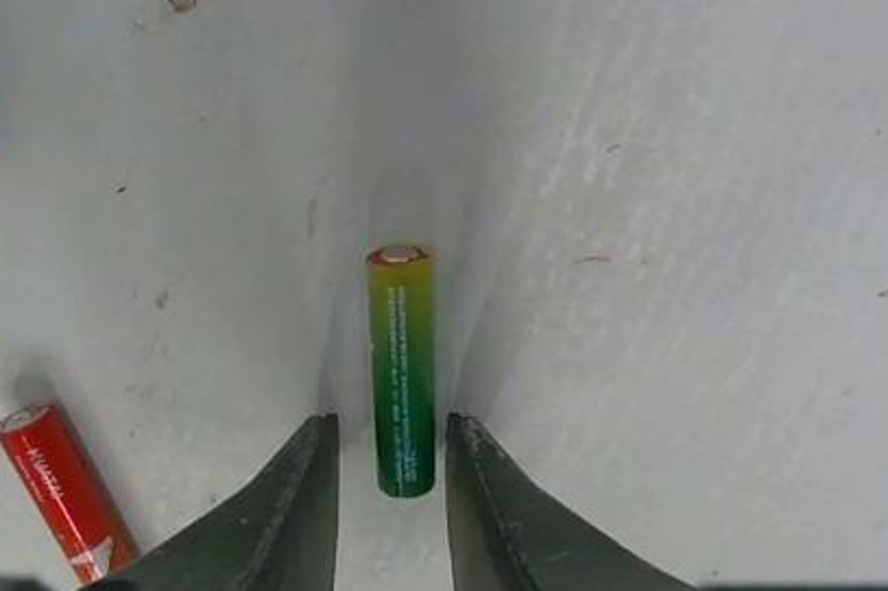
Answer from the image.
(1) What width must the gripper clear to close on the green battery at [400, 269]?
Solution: roughly 1.0 cm
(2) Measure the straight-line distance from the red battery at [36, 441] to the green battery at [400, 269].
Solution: roughly 6.9 cm
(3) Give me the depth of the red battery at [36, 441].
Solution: roughly 14.5 cm
